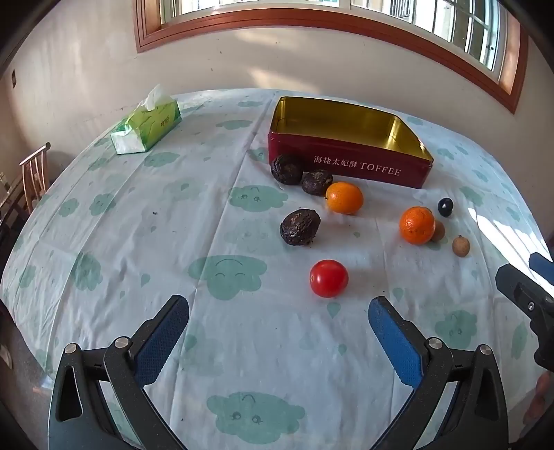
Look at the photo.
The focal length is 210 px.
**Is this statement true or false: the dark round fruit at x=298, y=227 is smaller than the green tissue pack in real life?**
true

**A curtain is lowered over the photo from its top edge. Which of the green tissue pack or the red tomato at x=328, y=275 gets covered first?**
the green tissue pack

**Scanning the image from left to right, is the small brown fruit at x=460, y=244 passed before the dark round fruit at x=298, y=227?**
no

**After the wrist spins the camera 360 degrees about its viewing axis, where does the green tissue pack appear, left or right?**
left

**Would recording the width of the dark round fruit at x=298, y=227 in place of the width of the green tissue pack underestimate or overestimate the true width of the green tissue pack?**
underestimate

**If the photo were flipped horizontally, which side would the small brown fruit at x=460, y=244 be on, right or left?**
left

